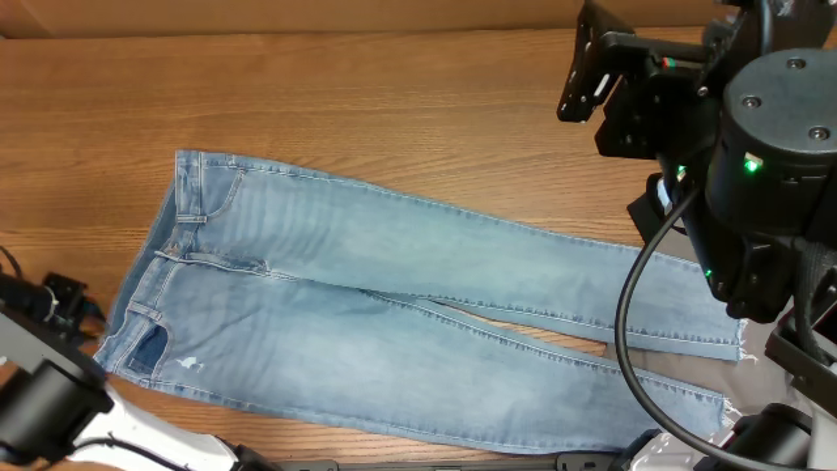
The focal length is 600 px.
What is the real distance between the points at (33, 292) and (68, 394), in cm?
30.5
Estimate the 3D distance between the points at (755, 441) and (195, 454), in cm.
52.3
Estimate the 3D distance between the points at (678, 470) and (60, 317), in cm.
73.9
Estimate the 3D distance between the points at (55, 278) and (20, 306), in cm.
9.4
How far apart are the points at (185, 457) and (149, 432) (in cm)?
5.7
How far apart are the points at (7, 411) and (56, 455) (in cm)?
5.8
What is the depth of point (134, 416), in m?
0.566
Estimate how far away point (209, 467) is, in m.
0.640
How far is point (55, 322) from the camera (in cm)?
75.9
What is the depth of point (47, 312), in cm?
74.3
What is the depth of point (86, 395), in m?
0.504
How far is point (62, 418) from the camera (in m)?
0.495
